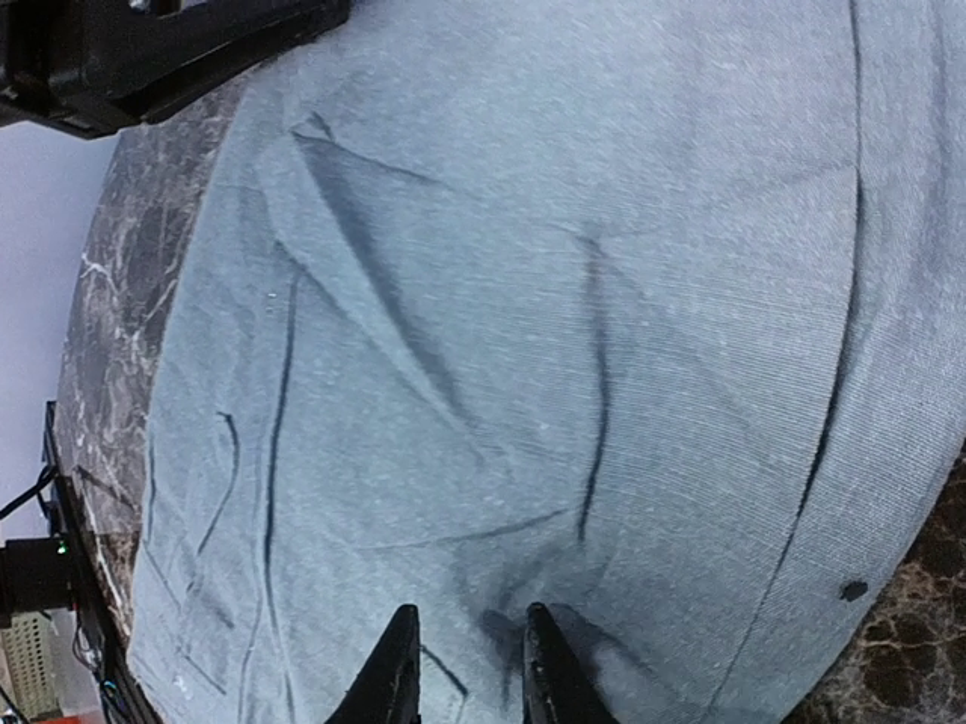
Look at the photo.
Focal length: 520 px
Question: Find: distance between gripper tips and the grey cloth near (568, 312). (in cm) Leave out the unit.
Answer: 6.3

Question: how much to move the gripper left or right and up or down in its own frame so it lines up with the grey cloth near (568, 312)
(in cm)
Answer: right by 1.7, then up by 5.7

